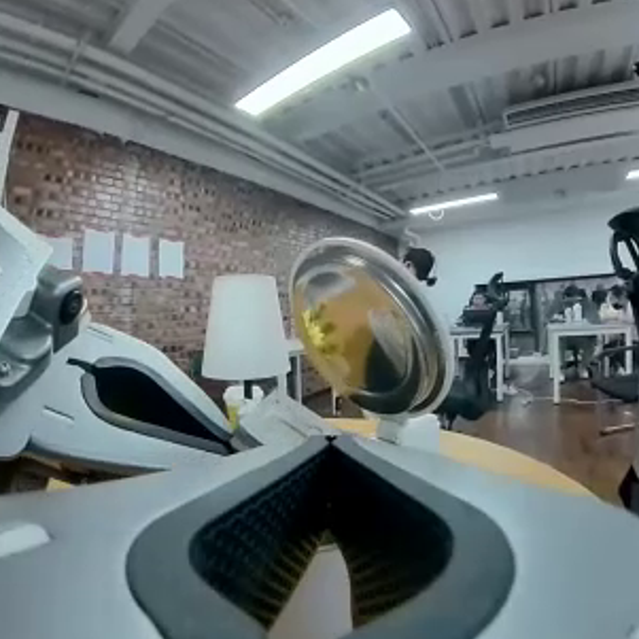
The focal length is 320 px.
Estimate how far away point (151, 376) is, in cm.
15.7
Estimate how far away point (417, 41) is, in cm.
201.6
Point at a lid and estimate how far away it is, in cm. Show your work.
Location: (364, 321)
Endpoints: (318, 243), (418, 415)
Size in the image = √((418 - 318)² + (415 - 243)²) = 199 px
True size ≈ 12.2 cm
Depth = focal length · true size / size in the image = 320 · 12.2 / 199 = 19.6 cm
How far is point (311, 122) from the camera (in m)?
2.705
